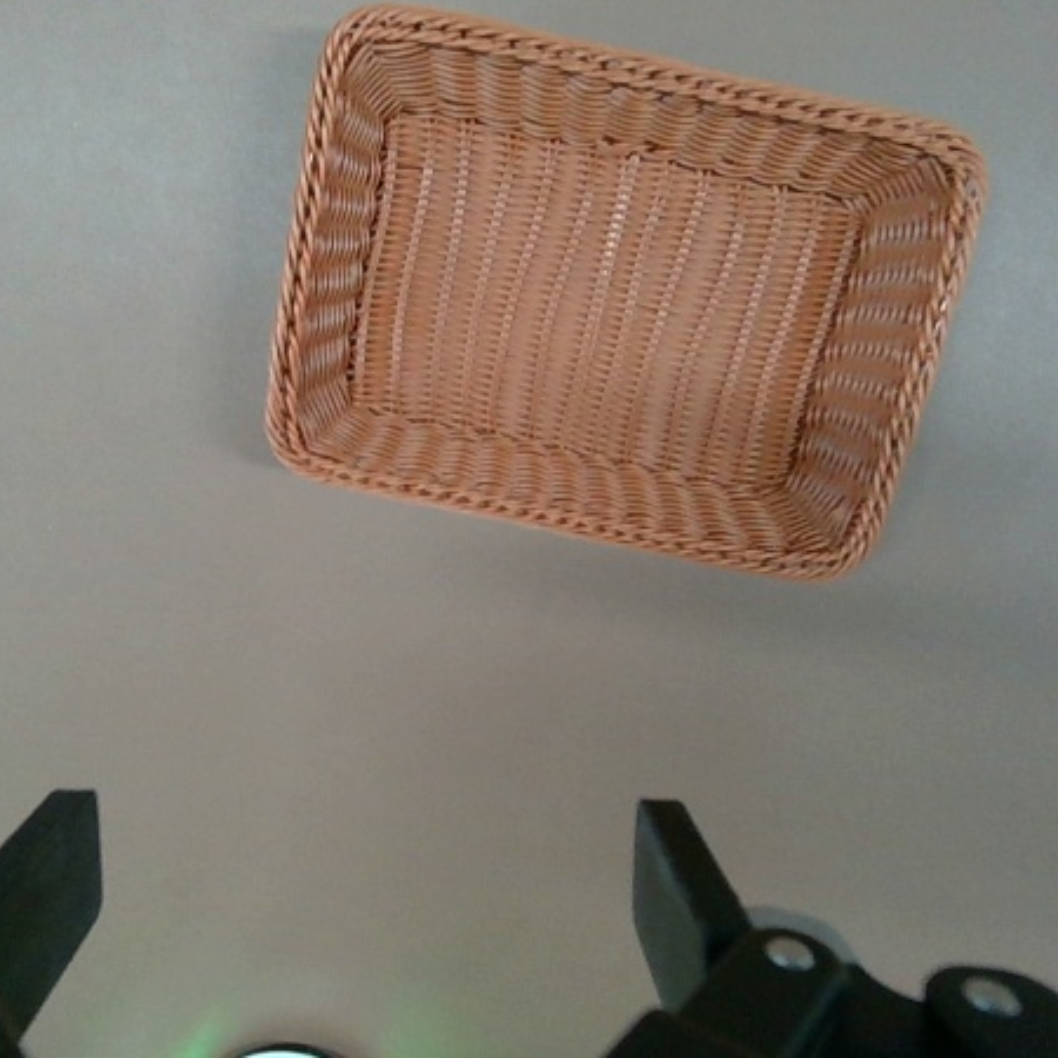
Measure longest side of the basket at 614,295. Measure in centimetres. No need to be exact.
~34cm.

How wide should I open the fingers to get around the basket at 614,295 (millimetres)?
~244mm.

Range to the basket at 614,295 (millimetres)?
~532mm.

